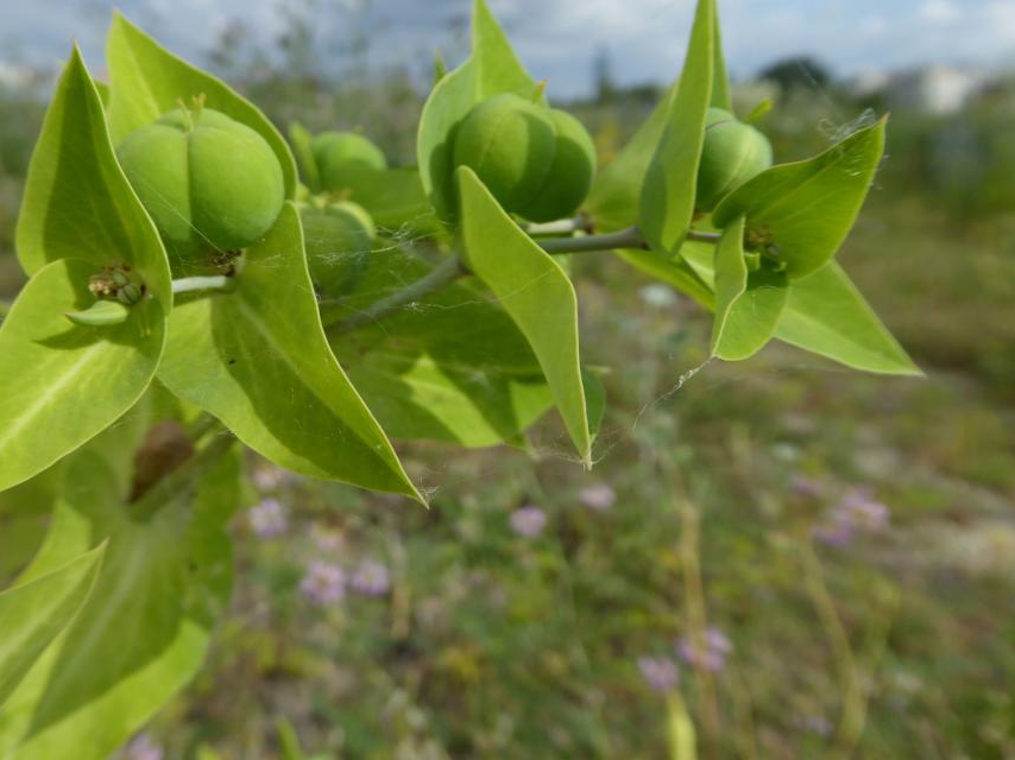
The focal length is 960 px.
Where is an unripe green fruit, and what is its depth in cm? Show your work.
Location: (203, 184)
Opposite edges: (137, 130), (263, 235)
Span in the image = √((263 - 137)² + (235 - 130)²) = 164 px
True span ≈ 1.3 cm
Distance = focal length × true span / span in the image = 960 × 1.3 / 164 = 7.6 cm
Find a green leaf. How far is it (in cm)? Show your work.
Location: (278, 371)
Opposite edges: (222, 293), (420, 500)
Span in the image = √((420 - 222)² + (500 - 293)²) = 286 px
True span ≈ 2.2 cm
Distance = focal length × true span / span in the image = 960 × 2.2 / 286 = 7.4 cm
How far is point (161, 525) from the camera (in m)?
0.107
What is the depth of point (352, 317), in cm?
8.7
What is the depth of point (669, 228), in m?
0.080
